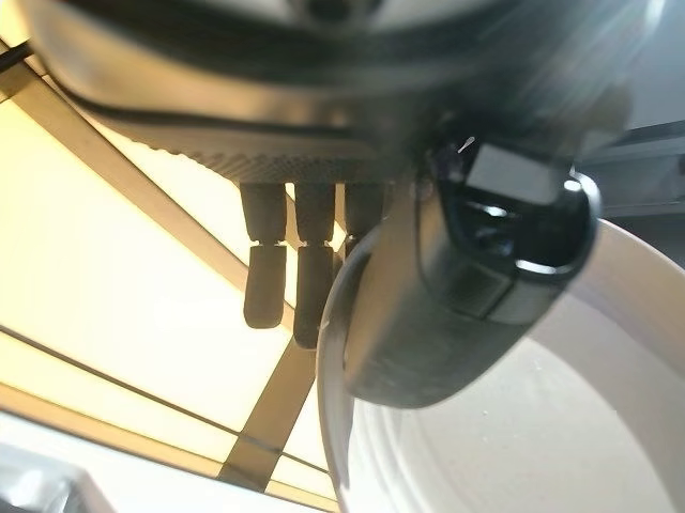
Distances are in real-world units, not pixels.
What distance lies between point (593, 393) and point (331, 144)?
16.5cm

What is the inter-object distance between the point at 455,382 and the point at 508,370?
0.084 metres

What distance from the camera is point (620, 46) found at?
0.046 metres

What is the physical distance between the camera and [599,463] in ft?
0.446

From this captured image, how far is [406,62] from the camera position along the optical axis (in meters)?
0.045

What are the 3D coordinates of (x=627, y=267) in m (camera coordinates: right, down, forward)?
(0.140, -0.001, 0.168)

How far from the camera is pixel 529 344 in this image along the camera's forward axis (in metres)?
0.157

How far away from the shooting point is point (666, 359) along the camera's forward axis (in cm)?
15.9

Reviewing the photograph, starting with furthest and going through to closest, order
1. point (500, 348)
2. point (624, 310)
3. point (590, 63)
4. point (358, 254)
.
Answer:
point (624, 310) > point (358, 254) > point (500, 348) > point (590, 63)

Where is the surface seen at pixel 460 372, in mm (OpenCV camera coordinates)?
(24, 24, 77)

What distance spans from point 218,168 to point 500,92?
59 millimetres

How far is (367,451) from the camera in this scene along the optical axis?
121mm

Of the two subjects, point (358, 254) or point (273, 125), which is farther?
point (358, 254)

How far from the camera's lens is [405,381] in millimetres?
85

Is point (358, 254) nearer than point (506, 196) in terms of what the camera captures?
No

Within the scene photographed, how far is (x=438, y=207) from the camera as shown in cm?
5.3

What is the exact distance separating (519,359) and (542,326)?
2.3 cm

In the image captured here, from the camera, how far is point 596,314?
0.165 metres

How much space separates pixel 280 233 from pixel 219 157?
73 millimetres

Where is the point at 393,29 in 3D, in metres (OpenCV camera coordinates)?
(0.005, -0.031, 0.042)

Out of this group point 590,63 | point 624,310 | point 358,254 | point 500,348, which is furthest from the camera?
point 624,310

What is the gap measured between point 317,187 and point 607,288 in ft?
0.512

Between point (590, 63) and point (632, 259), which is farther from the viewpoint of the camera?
point (632, 259)
